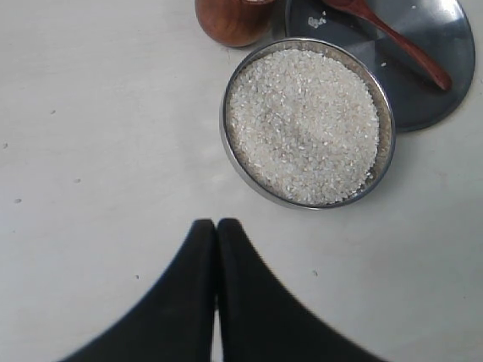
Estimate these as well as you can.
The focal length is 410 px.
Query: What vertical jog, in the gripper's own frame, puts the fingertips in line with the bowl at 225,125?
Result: 0.025 metres down.
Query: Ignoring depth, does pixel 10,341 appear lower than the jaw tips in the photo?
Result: Yes.
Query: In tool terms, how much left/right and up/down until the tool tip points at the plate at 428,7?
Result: 0.227 metres right; 0.048 metres up.
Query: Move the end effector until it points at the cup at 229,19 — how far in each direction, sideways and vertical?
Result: 0.013 metres right; 0.045 metres up.
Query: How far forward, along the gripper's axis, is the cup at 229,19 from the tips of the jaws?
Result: 0.252 metres.
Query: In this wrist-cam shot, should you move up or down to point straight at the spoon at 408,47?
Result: Up.
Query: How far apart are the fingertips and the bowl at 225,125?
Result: 0.189 metres.
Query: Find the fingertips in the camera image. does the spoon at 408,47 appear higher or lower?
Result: Higher.
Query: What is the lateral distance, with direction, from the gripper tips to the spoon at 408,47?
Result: 0.194 metres right.
